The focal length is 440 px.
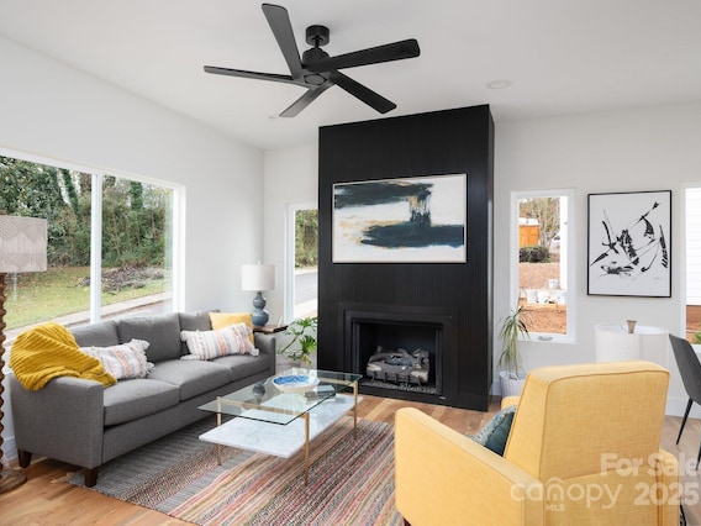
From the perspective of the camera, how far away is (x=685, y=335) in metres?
4.14

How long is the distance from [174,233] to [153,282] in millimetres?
540

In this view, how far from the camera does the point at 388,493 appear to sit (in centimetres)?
252

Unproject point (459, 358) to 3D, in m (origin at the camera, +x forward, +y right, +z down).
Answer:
(4.10, 1.00, 0.88)

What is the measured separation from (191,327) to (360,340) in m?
1.68

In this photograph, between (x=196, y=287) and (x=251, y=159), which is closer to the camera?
(x=196, y=287)

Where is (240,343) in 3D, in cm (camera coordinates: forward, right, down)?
(402, -102, 75)

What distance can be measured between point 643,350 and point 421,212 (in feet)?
7.94

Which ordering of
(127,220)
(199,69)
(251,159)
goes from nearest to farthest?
(199,69) → (127,220) → (251,159)

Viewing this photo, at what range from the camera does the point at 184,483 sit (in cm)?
256

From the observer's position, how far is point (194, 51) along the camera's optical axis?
3021mm

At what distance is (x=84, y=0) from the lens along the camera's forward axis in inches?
95.1

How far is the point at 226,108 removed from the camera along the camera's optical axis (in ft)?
13.5

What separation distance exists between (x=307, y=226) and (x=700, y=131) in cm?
401

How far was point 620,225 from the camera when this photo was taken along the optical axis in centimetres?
421

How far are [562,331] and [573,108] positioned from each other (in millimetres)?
2151

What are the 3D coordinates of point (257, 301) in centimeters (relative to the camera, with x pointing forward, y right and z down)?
(494, -106, 44)

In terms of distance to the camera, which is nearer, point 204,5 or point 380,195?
point 204,5

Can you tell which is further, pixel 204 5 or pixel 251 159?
pixel 251 159

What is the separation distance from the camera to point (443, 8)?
2.55 m

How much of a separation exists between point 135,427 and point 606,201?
4377 mm

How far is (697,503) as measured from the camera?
8.20 ft

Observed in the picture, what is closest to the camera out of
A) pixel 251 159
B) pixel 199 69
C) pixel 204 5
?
pixel 204 5
